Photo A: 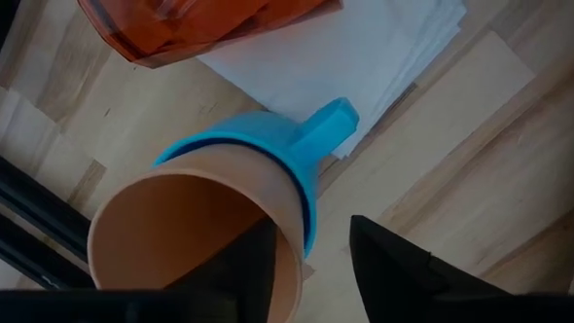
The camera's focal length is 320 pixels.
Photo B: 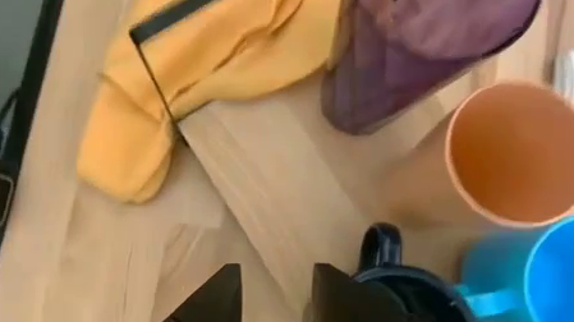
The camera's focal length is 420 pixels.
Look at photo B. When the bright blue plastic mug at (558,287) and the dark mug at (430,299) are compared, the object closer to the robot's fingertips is the dark mug.
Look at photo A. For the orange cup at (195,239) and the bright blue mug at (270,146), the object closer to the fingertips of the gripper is the bright blue mug.
